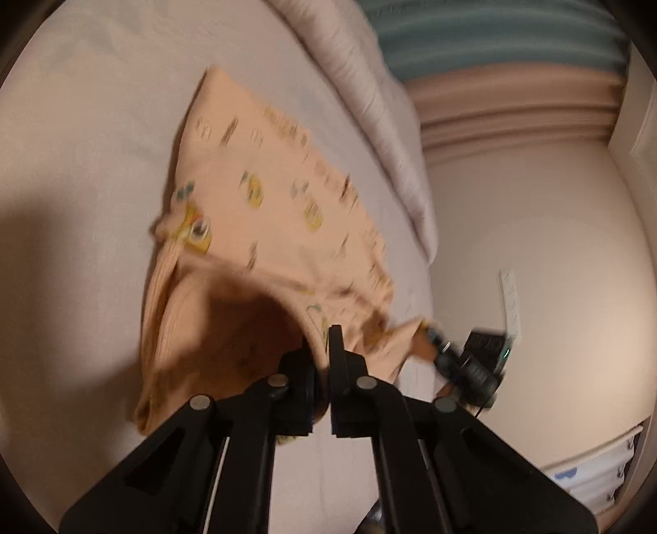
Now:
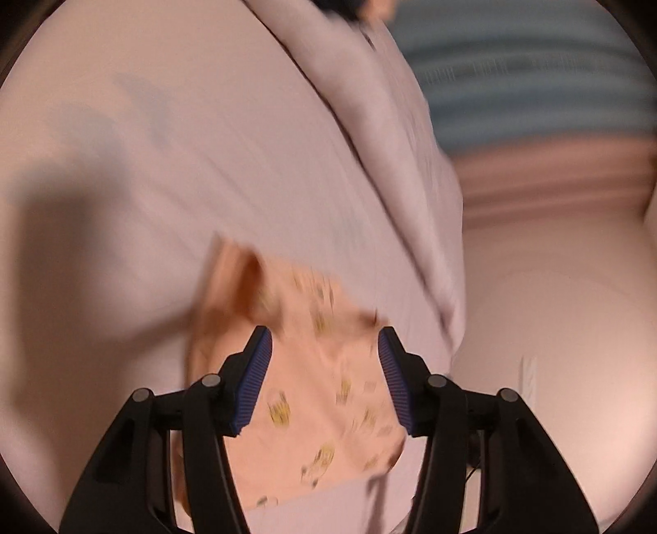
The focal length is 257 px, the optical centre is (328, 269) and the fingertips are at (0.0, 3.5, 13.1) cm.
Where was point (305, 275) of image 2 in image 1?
[279, 114]
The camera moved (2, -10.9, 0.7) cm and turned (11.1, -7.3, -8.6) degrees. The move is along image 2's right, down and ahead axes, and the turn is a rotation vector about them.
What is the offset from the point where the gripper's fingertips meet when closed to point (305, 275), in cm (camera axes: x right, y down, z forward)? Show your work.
In image 1: (279, 114)
Lens distortion: too large to triangulate
Estimated depth ≈ 22.7 cm
Right of the camera = (x - centre x) × depth / focal length = (305 - 328) × 22.7 / 257 = -2.0 cm
Down from the camera = (y - centre y) × depth / focal length = (275 - 269) × 22.7 / 257 = 0.5 cm
From the fingertips = (right, down, depth) - fingertips = (-2.0, 0.5, 22.7) - (0.0, 3.5, 13.1) = (-2.0, -3.0, 9.6) cm
Between the fingers? no
